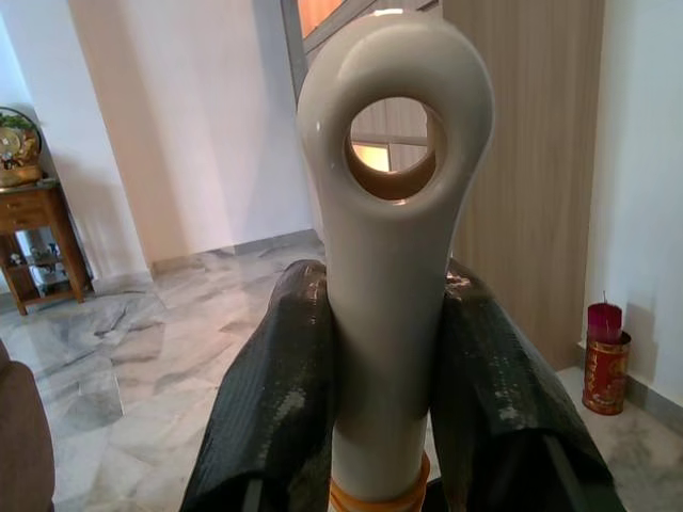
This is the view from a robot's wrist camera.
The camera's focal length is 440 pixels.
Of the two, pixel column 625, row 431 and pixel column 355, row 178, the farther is pixel column 625, row 431.
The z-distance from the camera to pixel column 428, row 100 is 0.062 meters.
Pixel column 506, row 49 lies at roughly 0.995 meters from the camera.
